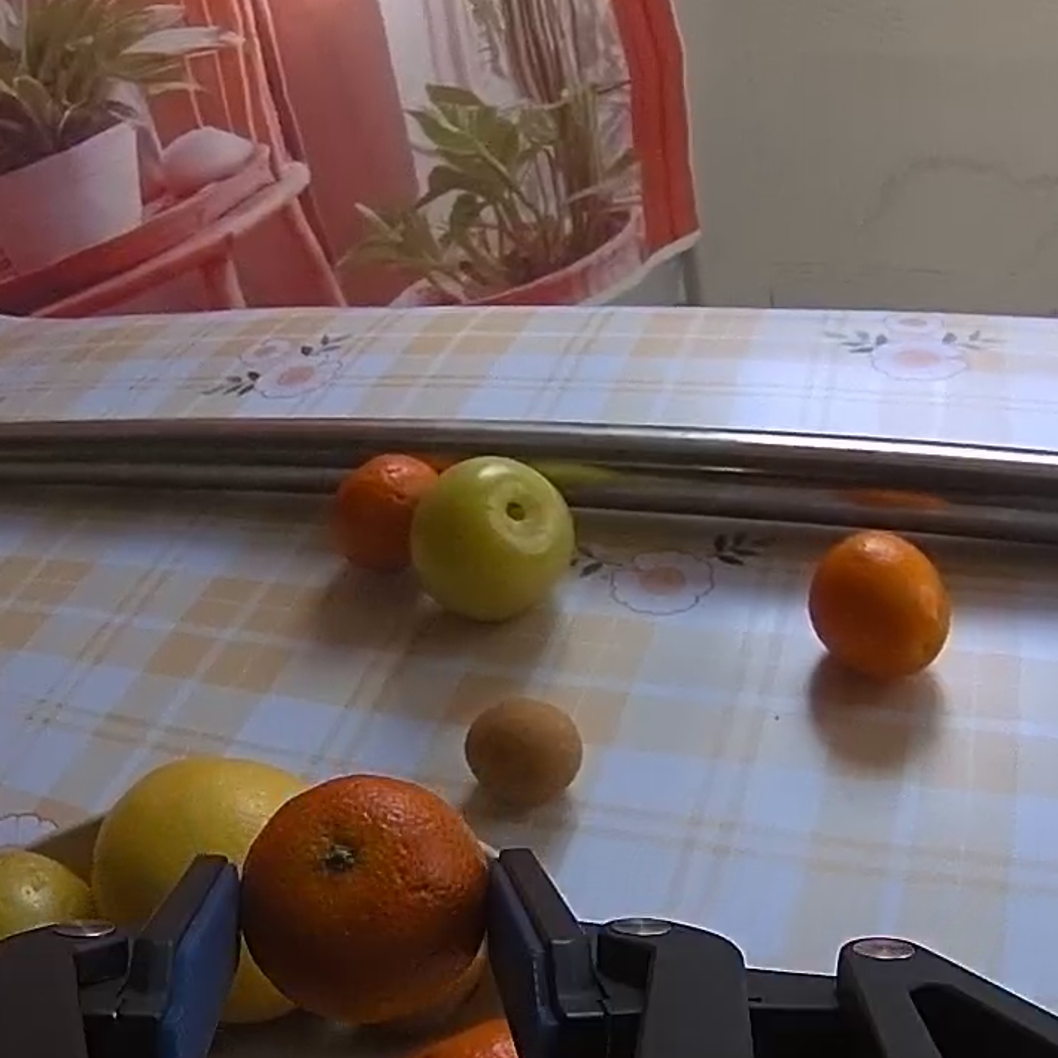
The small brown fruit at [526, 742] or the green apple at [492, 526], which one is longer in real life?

The green apple.

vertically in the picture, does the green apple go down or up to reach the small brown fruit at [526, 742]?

Down.

